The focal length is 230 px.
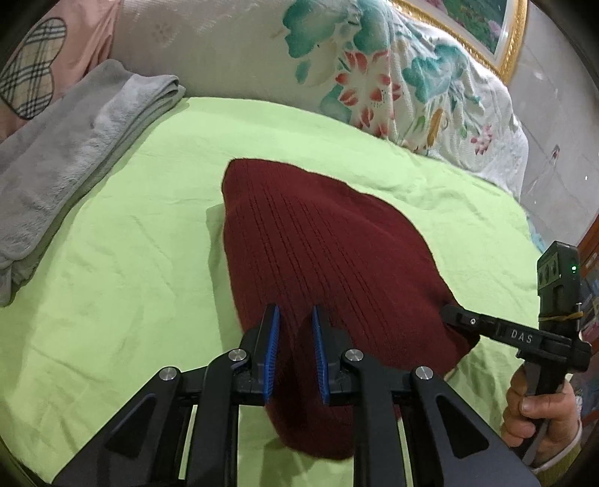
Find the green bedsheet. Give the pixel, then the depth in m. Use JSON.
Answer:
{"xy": [124, 270], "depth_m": 0.171}

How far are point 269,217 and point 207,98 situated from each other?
0.407m

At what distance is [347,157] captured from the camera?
0.391 meters

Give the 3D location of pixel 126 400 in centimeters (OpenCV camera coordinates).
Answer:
(-11.9, 10.4, 10.6)

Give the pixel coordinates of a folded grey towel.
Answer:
[64, 165]

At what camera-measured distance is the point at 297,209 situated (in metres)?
0.173

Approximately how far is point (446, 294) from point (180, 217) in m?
0.286

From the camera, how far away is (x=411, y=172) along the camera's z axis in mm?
441

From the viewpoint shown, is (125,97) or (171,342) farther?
(125,97)

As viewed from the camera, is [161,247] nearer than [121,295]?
No

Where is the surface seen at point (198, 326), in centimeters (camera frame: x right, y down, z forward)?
(-7.5, 5.8, 16.3)

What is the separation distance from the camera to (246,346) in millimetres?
83

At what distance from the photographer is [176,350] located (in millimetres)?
146

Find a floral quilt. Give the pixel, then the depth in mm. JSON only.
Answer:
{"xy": [374, 75], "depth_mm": 380}

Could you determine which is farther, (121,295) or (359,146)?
(359,146)

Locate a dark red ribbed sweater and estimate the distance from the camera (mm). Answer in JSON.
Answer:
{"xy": [326, 247], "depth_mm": 153}

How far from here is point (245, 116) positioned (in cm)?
37.4

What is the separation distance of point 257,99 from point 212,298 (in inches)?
17.24

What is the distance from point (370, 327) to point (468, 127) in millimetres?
744

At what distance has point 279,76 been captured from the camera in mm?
384

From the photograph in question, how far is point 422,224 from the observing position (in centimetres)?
36.1
